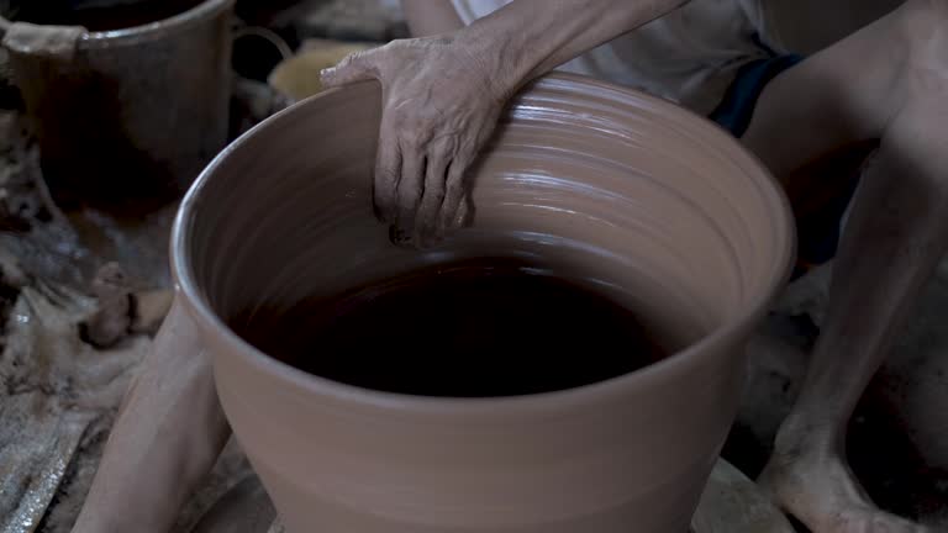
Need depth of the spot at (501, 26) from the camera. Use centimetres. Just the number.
148.5
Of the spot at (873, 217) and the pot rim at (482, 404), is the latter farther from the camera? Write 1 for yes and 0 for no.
0
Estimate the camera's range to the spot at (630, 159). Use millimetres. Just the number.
1471
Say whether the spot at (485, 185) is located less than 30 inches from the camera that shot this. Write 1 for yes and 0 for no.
0
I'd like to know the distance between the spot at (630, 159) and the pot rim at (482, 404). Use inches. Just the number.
16.2
